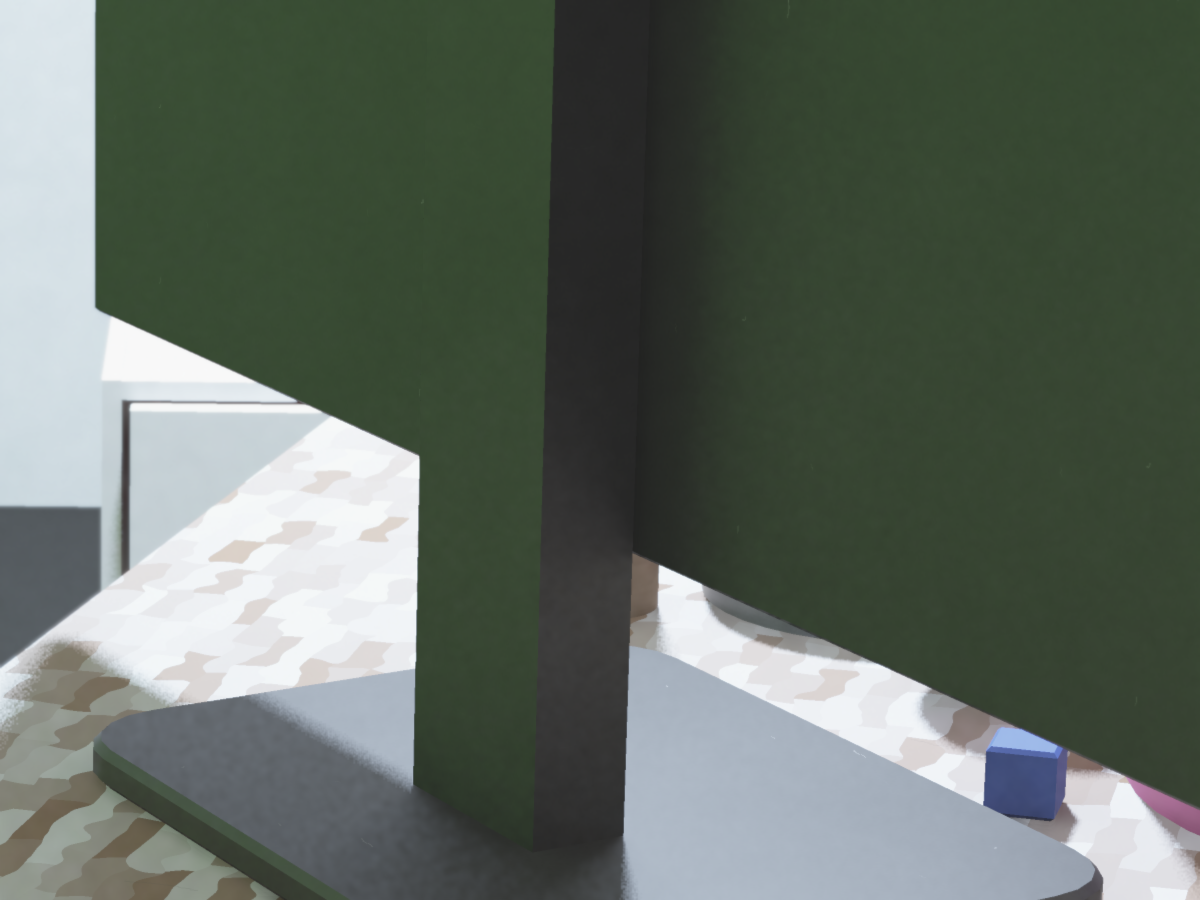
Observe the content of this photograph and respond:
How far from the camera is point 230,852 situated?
1.067 metres

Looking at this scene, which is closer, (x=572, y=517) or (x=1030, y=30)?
(x=1030, y=30)

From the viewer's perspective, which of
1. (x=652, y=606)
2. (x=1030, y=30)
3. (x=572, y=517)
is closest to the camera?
(x=1030, y=30)

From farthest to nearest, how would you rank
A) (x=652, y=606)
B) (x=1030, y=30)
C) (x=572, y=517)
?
1. (x=652, y=606)
2. (x=572, y=517)
3. (x=1030, y=30)

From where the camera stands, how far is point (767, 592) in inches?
39.76

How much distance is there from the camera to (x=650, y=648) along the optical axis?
1.249 m

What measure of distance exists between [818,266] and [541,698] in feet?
0.436

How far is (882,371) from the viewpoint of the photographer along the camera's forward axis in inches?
37.93

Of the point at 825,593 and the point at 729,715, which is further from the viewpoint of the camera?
the point at 729,715

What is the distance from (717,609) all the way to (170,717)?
0.200 m

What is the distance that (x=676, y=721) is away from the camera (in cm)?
115.5

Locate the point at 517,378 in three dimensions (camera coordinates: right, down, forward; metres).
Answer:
(-0.019, -0.016, 1.039)

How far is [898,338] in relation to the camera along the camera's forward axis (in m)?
0.957

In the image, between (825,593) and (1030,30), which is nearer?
(1030,30)

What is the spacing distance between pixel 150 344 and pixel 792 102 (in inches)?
63.91

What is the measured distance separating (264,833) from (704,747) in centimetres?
12.7

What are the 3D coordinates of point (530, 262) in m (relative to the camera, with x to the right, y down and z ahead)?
(-0.016, -0.042, 1.028)

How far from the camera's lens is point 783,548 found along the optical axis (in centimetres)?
100.3

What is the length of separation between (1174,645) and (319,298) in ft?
1.123

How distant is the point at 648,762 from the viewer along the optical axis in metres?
1.123

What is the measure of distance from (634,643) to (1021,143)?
1.199 ft

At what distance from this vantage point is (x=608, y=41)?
1.017 metres

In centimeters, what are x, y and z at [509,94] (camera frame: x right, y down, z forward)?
(-2.0, -8.0, 102.8)
